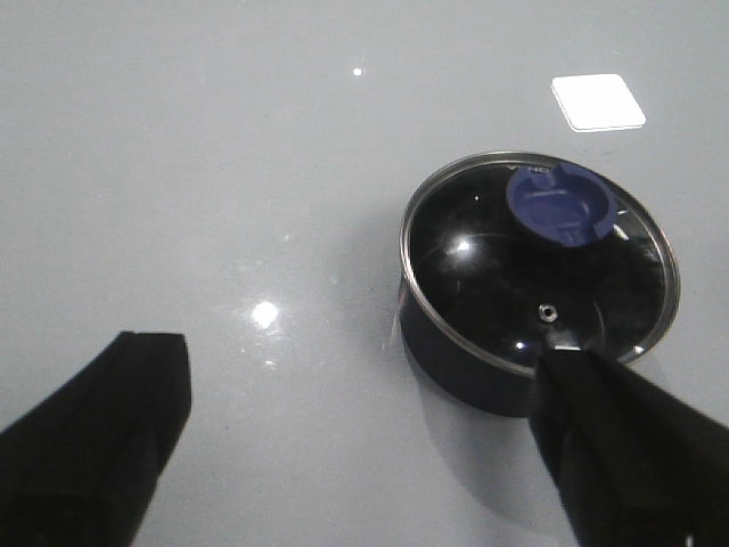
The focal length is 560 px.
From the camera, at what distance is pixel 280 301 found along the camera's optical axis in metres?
0.424

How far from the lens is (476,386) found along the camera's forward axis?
0.344 metres

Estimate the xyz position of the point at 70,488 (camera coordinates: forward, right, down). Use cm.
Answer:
(6.7, -3.5, 2.9)

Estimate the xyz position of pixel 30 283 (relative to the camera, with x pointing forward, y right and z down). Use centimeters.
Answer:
(42.6, -25.3, 2.6)

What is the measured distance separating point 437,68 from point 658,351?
13.89 inches

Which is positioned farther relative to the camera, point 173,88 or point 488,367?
point 173,88

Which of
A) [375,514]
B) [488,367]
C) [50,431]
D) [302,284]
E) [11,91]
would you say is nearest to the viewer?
[50,431]

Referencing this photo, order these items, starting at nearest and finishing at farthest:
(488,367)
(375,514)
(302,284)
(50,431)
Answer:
(50,431), (488,367), (375,514), (302,284)

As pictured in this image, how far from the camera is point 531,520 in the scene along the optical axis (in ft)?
1.120

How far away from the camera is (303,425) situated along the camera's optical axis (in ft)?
1.215

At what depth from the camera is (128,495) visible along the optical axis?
7.8 centimetres

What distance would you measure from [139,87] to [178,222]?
184 millimetres

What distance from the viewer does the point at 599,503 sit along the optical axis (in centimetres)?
7.8

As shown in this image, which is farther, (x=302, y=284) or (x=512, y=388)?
(x=302, y=284)

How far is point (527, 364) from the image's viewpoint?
0.304m

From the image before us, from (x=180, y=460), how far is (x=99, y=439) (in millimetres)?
311

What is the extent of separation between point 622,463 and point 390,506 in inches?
11.67

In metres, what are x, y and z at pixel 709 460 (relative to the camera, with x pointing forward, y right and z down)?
(0.069, 0.042, 0.026)

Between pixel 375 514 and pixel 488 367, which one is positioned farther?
pixel 375 514

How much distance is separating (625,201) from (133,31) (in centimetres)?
53.1

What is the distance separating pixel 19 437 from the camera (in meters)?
0.075

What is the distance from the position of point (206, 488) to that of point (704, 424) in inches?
13.01

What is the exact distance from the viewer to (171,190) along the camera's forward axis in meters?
0.485
